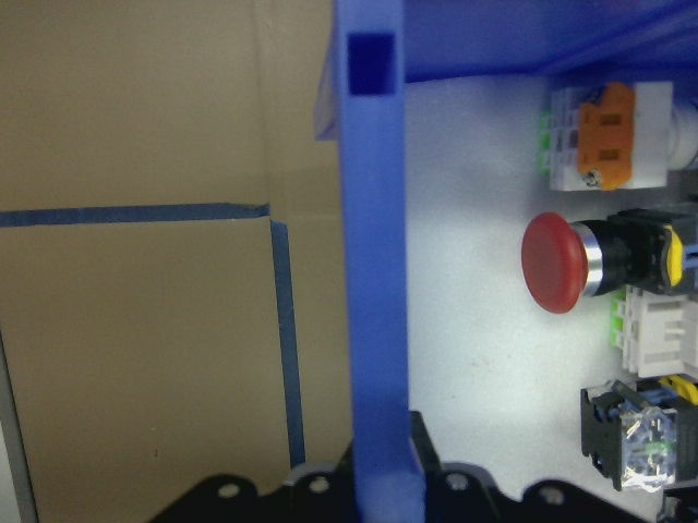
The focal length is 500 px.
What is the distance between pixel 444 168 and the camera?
286 mm

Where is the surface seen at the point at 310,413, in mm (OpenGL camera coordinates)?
(-28, -99, -326)

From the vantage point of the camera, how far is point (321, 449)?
1.082ft

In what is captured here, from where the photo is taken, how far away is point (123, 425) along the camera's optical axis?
33.6 cm

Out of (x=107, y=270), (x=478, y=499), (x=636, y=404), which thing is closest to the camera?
(x=478, y=499)

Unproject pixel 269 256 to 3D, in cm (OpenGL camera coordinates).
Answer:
(-5.1, 0.3, -30.8)

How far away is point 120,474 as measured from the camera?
1.128 feet

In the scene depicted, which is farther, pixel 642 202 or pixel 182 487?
pixel 182 487

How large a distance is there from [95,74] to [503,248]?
0.259 m

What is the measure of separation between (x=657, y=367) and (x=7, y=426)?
1.340 feet

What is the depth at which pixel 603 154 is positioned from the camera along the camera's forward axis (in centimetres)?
25.6

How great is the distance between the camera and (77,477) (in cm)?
34.6

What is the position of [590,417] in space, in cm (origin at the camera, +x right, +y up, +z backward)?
(14.1, -9.4, -30.0)

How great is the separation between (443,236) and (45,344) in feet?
0.870

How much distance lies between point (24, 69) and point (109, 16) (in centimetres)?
6.1

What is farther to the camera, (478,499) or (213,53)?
(213,53)

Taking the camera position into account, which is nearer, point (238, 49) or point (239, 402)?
point (238, 49)

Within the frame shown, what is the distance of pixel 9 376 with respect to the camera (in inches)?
13.12

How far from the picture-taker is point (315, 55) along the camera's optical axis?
0.283 metres

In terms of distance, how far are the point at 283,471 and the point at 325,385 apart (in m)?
0.069

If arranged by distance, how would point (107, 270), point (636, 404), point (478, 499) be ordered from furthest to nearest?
point (107, 270) > point (636, 404) > point (478, 499)

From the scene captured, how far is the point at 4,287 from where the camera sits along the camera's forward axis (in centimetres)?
32.2

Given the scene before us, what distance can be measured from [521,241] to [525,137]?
0.192 feet
